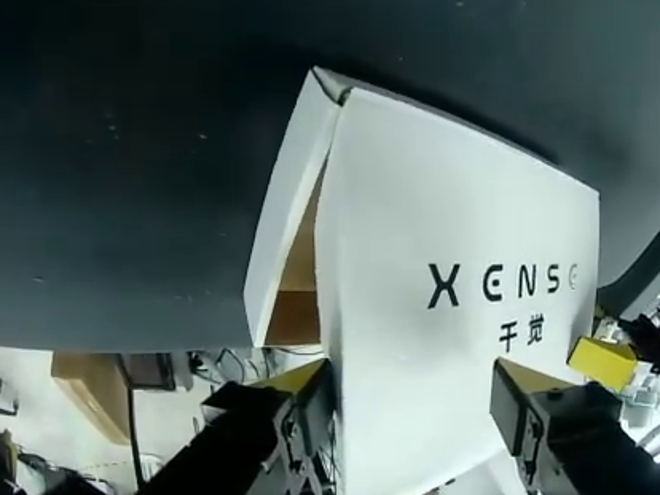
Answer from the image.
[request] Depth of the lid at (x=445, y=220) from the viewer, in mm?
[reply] roughly 122 mm
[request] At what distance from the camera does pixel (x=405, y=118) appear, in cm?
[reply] roughly 11.3 cm
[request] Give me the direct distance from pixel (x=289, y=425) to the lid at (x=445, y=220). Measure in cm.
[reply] roughly 9.0 cm
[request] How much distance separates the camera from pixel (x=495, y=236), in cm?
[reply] roughly 13.6 cm
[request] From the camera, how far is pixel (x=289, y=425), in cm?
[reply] roughly 8.1 cm
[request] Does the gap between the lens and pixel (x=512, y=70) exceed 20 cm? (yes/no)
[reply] no
